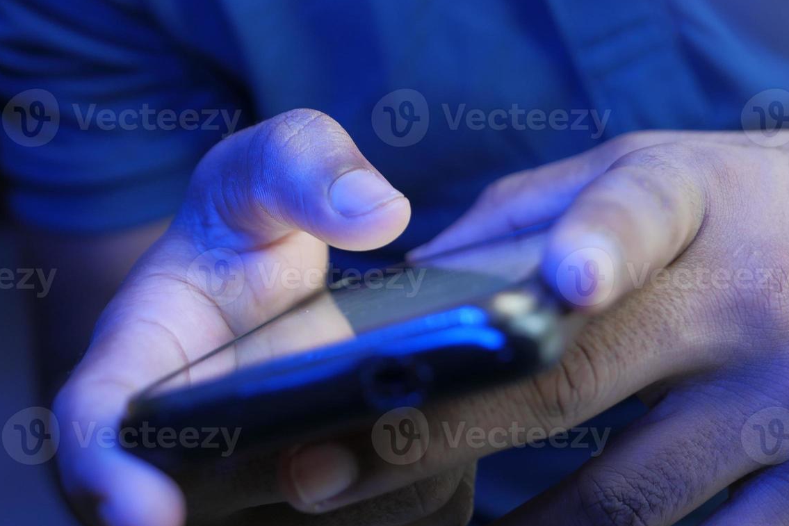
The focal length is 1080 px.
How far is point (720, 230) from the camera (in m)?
0.237
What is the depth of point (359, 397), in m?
0.175
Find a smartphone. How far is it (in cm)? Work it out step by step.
Pixel: (365, 350)
Edges: (124, 427), (549, 292)
Size in the image = √((549 - 124)² + (427 - 292)²) = 446 px
Physical size ≈ 7.4 cm
Distance from the camera = focal length × physical size / size in the image = 1080 × 7.4 / 446 = 17.9 cm
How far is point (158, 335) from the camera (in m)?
0.237
